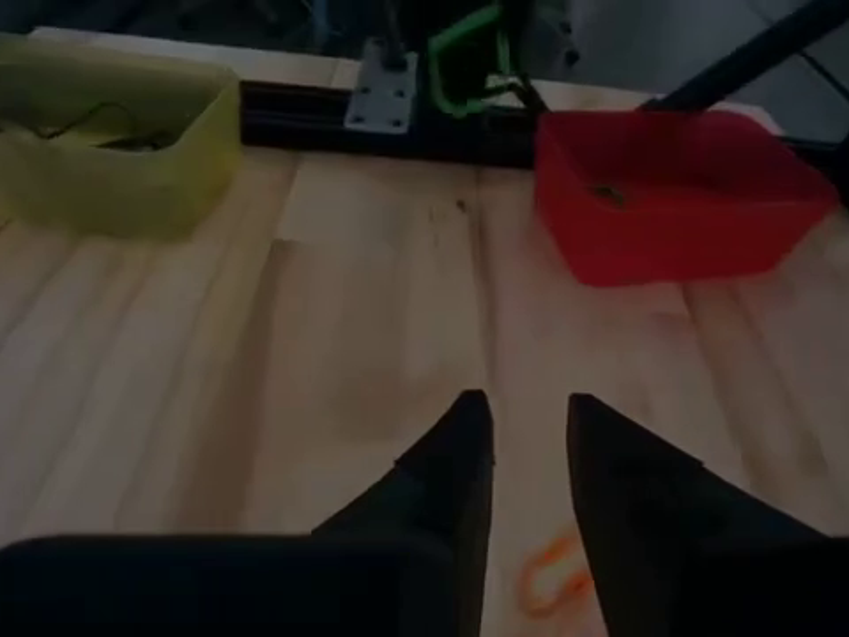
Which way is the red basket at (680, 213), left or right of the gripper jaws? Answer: right
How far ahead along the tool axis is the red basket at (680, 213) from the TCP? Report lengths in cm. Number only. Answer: 26.0
